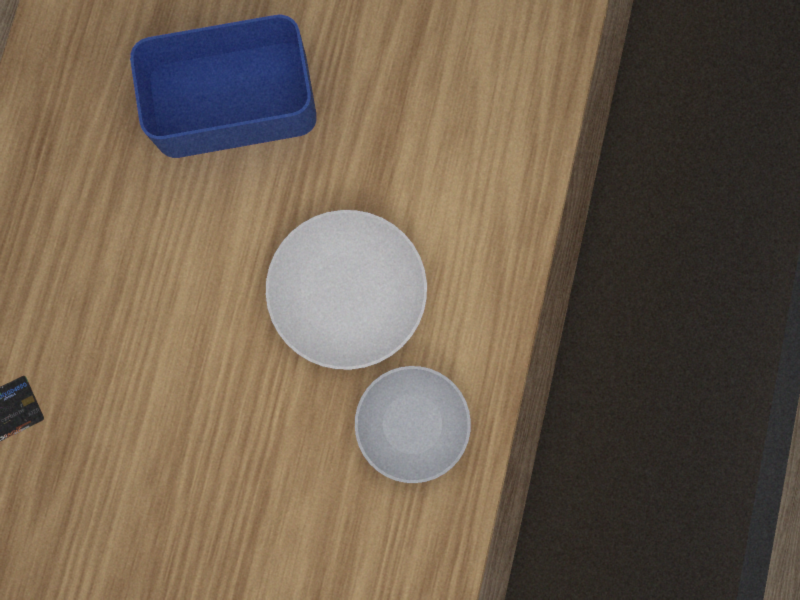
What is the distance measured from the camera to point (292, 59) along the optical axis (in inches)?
39.78

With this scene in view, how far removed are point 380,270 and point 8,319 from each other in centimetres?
41.0

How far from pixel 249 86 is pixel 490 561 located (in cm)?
116.6

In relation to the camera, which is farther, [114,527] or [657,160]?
[657,160]

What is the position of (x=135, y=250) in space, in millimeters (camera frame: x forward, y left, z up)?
(984, 292, 55)

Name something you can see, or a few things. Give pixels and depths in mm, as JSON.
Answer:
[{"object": "bowl", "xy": [346, 289], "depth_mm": 973}]

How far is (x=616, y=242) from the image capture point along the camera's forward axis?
150.3 cm

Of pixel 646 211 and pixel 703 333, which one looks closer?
pixel 703 333

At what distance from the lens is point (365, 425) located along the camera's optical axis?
0.937 m

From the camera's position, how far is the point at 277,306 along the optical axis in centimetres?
94.9

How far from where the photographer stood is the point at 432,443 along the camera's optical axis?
3.115 ft

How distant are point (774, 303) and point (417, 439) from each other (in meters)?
0.388

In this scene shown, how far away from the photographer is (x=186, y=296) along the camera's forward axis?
3.204 ft

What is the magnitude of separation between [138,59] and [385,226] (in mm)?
323

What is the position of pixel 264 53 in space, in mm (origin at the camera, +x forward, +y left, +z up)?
(1012, 154, 280)

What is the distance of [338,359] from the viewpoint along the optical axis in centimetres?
94.3

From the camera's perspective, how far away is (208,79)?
1.008 m

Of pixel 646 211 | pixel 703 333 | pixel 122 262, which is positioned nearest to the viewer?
pixel 703 333
